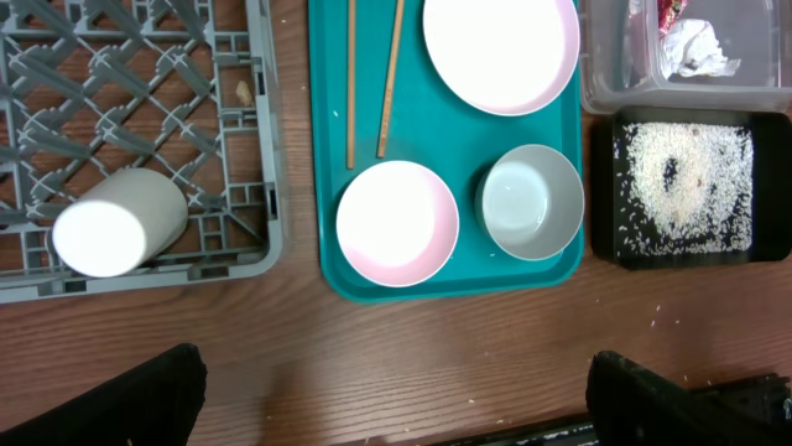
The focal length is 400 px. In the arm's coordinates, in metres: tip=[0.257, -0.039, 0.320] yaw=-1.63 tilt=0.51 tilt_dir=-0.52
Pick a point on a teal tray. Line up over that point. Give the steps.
Teal tray: at (447, 136)
Going straight down, the gripper lands at: (321, 255)
Offset right in the image ≈ 0.135 m
Offset up in the image ≈ 0.127 m
Image right, in the arm's axes = (cos(yaw), sin(yaw)) = (cos(-1.63), sin(-1.63)) = (-0.059, -0.998)
Image up, in the arm's axes = (-sin(yaw), cos(yaw)) = (0.998, -0.059)
Move = offset right × image right + offset up × image up = 0.135 × (-0.059, -0.998) + 0.127 × (0.998, -0.059) = (0.119, -0.142) m
Target = tip + move = (0.257, -0.039) + (0.119, -0.142) = (0.376, -0.181) m
Distance to move = √(0.119² + (-0.142)²) = 0.185 m
Lined up to begin with (within 0.02 m)? 0.185 ≥ 0.02, so no
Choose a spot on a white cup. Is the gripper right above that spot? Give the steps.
White cup: at (121, 223)
Going straight down, the gripper lands at: (321, 255)
Offset right in the image ≈ -0.140 m
Offset up in the image ≈ 0.032 m
Image right, in the arm's axes = (cos(yaw), sin(yaw)) = (cos(-1.63), sin(-1.63)) = (-0.059, -0.998)
Image up, in the arm's axes = (-sin(yaw), cos(yaw)) = (0.998, -0.059)
Move = offset right × image right + offset up × image up = -0.140 × (-0.059, -0.998) + 0.032 × (0.998, -0.059) = (0.040, 0.138) m
Target = tip + move = (0.257, -0.039) + (0.040, 0.138) = (0.297, 0.099) m
Distance to move = √(0.040² + 0.138²) = 0.144 m
Lined up (within 0.02 m)? 0.144 ≥ 0.02, so no
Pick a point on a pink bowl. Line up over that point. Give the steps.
Pink bowl: at (397, 221)
Going straight down, the gripper lands at: (321, 255)
Offset right in the image ≈ 0.076 m
Offset up in the image ≈ 0.035 m
Image right, in the arm's axes = (cos(yaw), sin(yaw)) = (cos(-1.63), sin(-1.63)) = (-0.059, -0.998)
Image up, in the arm's axes = (-sin(yaw), cos(yaw)) = (0.998, -0.059)
Move = offset right × image right + offset up × image up = 0.076 × (-0.059, -0.998) + 0.035 × (0.998, -0.059) = (0.030, -0.078) m
Target = tip + move = (0.257, -0.039) + (0.030, -0.078) = (0.287, -0.117) m
Distance to move = √(0.030² + (-0.078)²) = 0.084 m
Lined up to begin with (within 0.02 m)? 0.084 ≥ 0.02, so no
